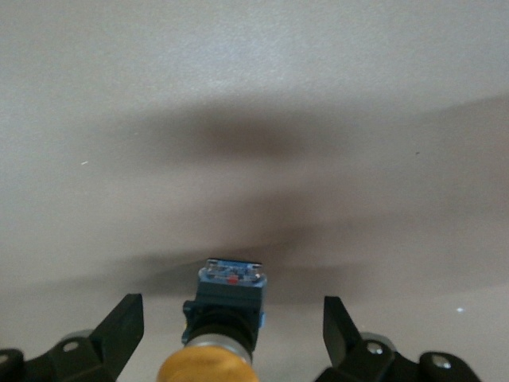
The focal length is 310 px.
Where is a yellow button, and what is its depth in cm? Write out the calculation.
Pixel: (208, 368)
Edge pixels: (163, 363), (248, 363)
Size in the image = 248 - 163 = 85 px
Real size: about 3.1 cm
Distance from the camera = focal length * real size / size in the image = 310 * 3.1 / 85 = 11.3 cm
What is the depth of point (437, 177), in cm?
16.7
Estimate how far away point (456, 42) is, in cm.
14.8
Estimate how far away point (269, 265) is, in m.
0.18
